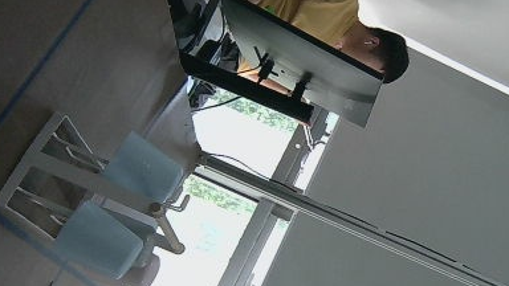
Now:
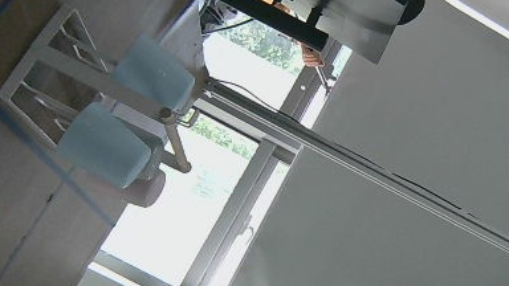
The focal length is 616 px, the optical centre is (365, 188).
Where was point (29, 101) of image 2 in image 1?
[25, 203]
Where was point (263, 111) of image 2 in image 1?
[255, 180]
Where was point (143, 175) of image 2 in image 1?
[137, 263]
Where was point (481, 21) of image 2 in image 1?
[468, 71]
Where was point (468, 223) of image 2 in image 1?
[461, 277]
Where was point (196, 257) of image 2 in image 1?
out of view
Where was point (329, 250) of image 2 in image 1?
out of view
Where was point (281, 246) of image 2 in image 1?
out of view
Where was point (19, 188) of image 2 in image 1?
[19, 282]
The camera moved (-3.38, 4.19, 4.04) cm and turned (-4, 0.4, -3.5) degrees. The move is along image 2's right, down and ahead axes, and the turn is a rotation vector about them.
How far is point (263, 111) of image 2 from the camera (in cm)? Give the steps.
Match in image 1: (255, 180)
Lens distortion: small
With the camera's turn undone = (255, 180) rotated by (4, -0.4, 3.5) degrees = (252, 130)
Disparity in y = 130 − 111 = 19 px
Pixels from centre = 130 − 188 = -58 px
Depth = (focal length × move down − pixels from centre × move ahead) / disparity = (616 × 4.19 − (-58) × 4.04) / 19 = (2581.04 − (-234.32)) / 19 = 2815.36 / 19 = 148.2 cm
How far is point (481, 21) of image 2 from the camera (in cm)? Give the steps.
Match in image 1: (468, 71)
Lens distortion: small
With the camera's turn undone = (468, 71) rotated by (4, -0.4, 3.5) degrees = (474, 32)
Disparity in y = 32 − 21 = 11 px
Pixels from centre = 32 − 188 = -156 px
Depth = (focal length × move down − pixels from centre × move ahead) / disparity = (616 × 4.19 − (-156) × 4.04) / 11 = (2581.04 − (-630.24)) / 11 = 3211.28 / 11 = 291.9 cm
